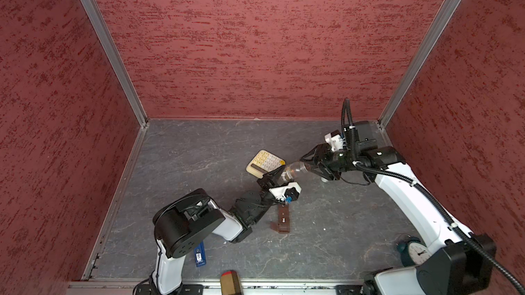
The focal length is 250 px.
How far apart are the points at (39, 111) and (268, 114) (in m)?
0.875
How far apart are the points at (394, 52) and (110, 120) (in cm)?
115.9
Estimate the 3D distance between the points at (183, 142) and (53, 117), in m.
0.513
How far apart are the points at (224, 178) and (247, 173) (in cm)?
9.7
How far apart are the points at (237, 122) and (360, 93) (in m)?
0.586
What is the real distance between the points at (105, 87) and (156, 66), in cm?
21.2
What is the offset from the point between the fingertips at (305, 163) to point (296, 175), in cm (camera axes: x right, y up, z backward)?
-2.9, -3.9, 0.0
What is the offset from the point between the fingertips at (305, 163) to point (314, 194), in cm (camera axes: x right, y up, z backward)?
7.2, -13.7, -18.6
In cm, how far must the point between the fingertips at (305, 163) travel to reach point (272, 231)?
28.0
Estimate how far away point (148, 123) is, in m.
1.261
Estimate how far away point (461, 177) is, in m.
0.810
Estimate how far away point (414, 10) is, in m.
0.865
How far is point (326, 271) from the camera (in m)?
0.812
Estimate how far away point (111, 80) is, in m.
1.012
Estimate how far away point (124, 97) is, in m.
1.113
